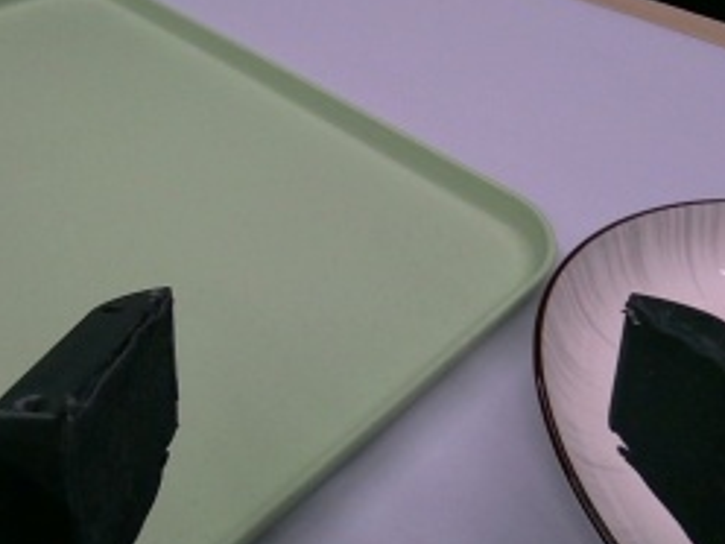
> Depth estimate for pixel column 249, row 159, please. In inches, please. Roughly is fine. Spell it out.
Eleven inches.
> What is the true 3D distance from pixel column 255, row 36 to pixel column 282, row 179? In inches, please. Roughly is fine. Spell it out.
Six inches.
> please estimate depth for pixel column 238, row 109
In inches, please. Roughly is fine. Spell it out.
Twelve inches.
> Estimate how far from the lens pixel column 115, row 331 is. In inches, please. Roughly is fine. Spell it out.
Three inches.
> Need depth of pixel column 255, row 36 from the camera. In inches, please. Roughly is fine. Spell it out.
Fifteen inches.
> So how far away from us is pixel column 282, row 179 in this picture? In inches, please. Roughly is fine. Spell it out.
Eleven inches.
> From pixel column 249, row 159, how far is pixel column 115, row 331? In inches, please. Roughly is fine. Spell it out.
Eight inches.
